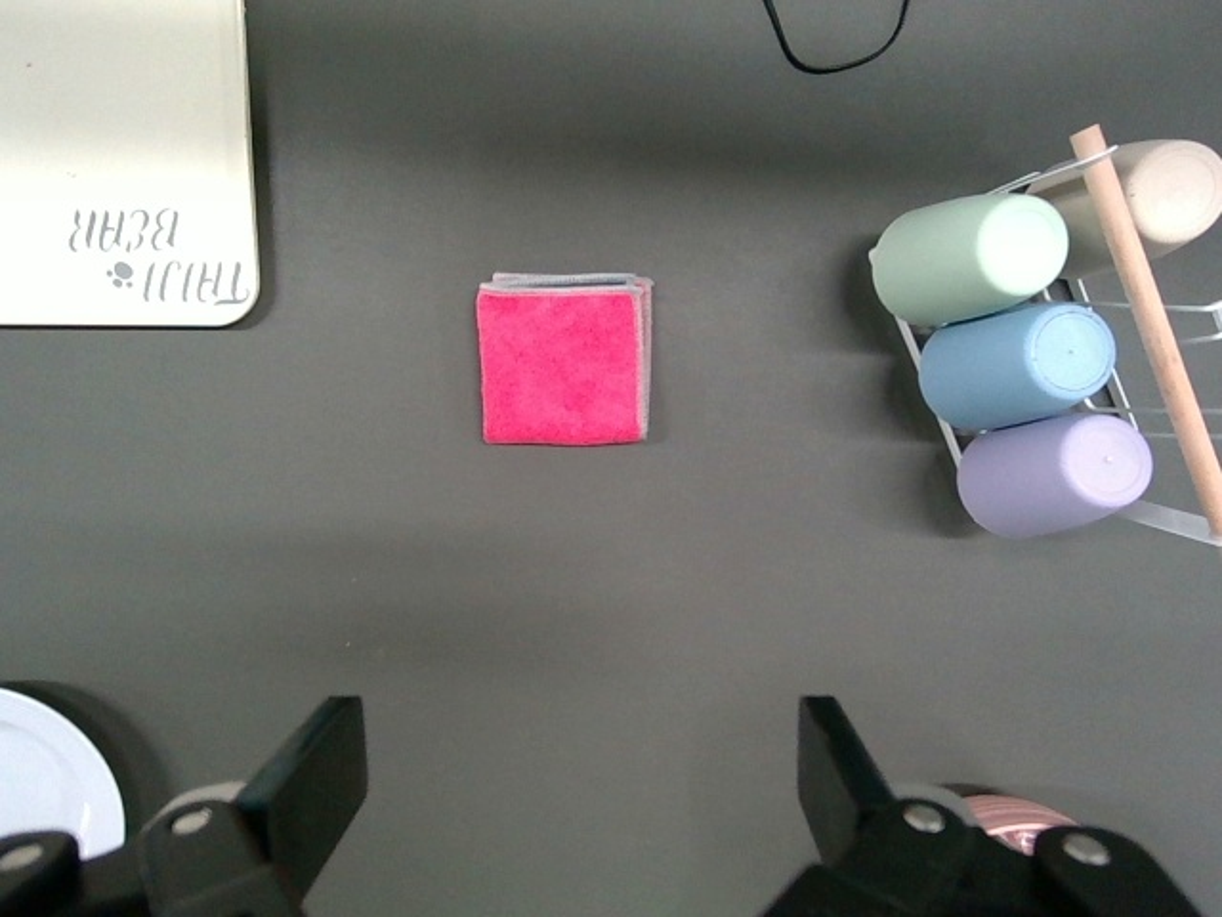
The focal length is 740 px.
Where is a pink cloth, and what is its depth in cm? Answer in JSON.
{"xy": [562, 339], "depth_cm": 53.0}
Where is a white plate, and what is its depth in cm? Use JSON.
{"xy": [58, 782], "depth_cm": 58.2}
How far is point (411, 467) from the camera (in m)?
0.561
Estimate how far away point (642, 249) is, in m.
0.538
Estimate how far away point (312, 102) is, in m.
0.527
